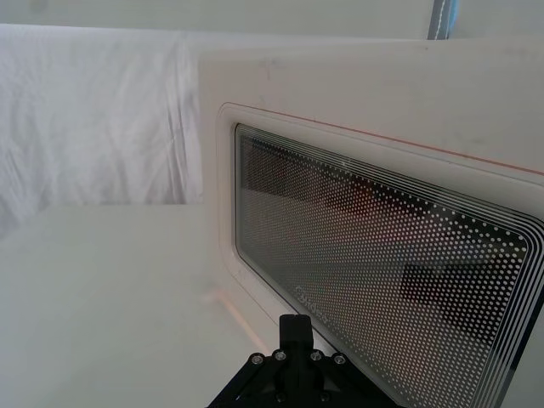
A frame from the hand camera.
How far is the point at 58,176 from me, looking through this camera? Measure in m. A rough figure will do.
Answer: It's about 0.67 m away.
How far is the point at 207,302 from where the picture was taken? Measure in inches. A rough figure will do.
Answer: Its depth is about 15 in.
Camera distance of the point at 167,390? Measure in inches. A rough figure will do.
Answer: 11 in.
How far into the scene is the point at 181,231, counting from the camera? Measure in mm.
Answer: Roughly 538 mm from the viewpoint.
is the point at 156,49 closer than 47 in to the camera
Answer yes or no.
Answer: yes
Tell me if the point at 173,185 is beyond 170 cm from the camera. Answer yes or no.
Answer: no
